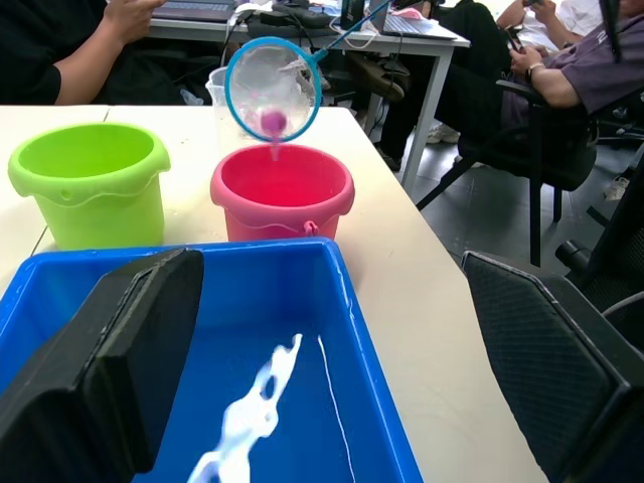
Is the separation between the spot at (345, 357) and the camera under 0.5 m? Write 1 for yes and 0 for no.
1
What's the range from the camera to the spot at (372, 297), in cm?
Approx. 33.9 cm.
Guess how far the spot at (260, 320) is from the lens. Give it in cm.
Approx. 29.5 cm.
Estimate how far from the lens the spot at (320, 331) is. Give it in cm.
Approx. 29.0 cm.
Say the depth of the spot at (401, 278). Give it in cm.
Approx. 36.9 cm.
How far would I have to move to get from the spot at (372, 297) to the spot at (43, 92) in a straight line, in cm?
Approx. 84.0 cm.
